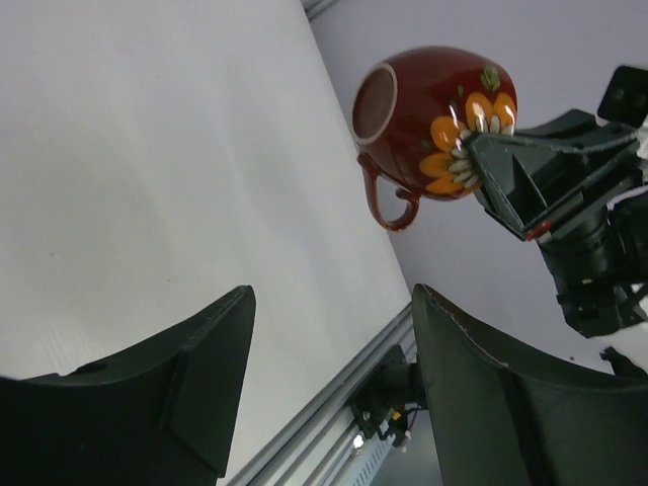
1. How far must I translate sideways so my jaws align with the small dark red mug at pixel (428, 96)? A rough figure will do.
Right 6 cm
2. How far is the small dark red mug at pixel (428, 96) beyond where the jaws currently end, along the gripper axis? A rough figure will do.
~15 cm
